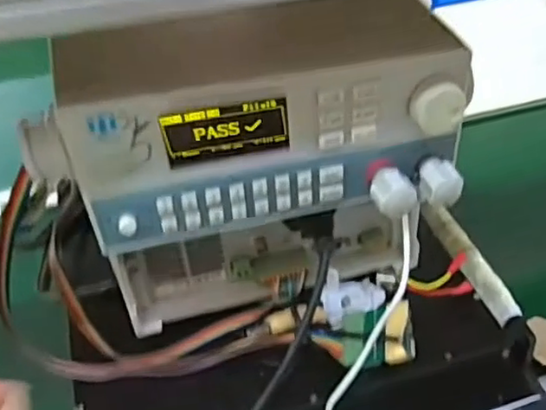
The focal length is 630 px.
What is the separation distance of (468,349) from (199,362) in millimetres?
191

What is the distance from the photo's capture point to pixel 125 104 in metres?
0.32

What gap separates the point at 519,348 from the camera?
0.51 meters

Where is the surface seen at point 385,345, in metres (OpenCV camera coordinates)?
(0.074, 0.093, 0.407)

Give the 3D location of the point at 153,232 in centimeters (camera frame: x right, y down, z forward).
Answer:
(-6.4, 1.6, 35.9)

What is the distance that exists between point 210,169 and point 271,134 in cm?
3.7

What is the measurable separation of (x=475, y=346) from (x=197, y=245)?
8.27 inches

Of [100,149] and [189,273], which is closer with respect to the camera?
[100,149]

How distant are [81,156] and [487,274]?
0.36 m

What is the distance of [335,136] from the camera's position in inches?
13.79

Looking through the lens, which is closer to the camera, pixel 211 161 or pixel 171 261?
pixel 211 161

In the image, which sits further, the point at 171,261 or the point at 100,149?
the point at 171,261

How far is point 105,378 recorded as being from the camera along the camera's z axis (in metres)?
0.43

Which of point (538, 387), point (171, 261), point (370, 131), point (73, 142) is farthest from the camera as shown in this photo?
point (538, 387)

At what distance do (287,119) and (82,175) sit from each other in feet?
0.35

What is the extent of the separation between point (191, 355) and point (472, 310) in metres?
0.21

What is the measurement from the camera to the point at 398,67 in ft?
1.12

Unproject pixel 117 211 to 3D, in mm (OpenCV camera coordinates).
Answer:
(-80, 5, 350)

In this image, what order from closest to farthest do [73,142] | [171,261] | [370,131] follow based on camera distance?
[73,142] → [370,131] → [171,261]

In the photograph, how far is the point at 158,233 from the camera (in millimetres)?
360

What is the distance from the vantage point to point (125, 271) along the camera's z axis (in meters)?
0.43

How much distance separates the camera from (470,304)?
464 millimetres

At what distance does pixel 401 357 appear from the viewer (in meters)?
0.40
